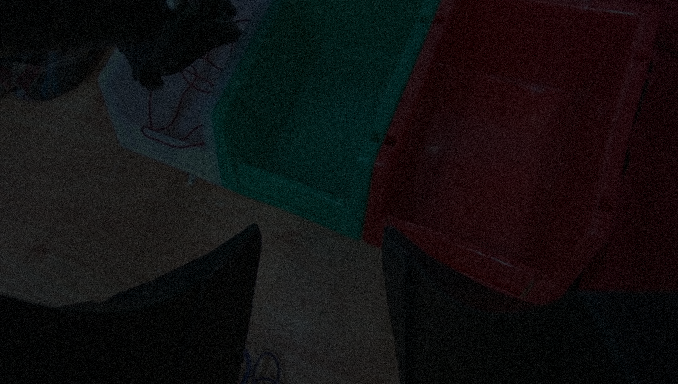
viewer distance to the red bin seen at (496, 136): 26.6 cm.
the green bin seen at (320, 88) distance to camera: 31.6 cm.
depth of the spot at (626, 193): 20.7 cm.
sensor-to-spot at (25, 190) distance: 37.0 cm.
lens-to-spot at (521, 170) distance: 25.4 cm.
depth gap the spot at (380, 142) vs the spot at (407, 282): 10.7 cm.
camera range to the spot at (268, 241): 28.7 cm.
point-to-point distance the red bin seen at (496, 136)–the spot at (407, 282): 21.0 cm.
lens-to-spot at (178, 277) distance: 8.9 cm.
